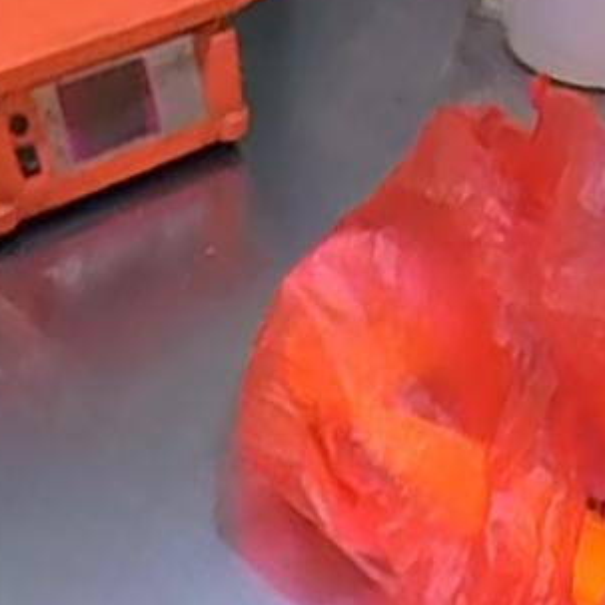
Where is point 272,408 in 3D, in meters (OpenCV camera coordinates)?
(-0.016, 0.056, 0.644)

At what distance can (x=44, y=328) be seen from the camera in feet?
2.619

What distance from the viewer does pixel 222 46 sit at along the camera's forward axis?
938 millimetres

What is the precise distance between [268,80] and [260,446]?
1062 mm

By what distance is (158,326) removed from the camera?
81.7 centimetres

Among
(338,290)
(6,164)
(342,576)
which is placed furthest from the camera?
(6,164)

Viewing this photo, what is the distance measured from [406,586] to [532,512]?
77 mm

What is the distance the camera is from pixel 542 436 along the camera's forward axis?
558 mm

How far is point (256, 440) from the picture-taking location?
0.632 m

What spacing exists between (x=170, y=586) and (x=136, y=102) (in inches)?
16.87

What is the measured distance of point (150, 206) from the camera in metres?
0.942

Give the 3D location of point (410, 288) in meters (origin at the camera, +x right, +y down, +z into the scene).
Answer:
(0.062, -0.008, 0.706)

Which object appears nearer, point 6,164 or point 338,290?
point 338,290

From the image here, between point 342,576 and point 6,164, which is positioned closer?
point 342,576

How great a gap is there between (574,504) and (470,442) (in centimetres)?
12.0

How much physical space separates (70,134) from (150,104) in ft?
0.226

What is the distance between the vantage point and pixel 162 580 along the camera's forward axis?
59.8cm

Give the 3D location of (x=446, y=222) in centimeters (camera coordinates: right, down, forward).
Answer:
(7.9, -4.4, 68.0)

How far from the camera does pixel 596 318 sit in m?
0.544

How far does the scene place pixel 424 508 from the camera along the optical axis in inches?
23.88

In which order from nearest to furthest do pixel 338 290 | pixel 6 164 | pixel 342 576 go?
pixel 342 576 → pixel 338 290 → pixel 6 164

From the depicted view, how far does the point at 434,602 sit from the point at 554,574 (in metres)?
0.070
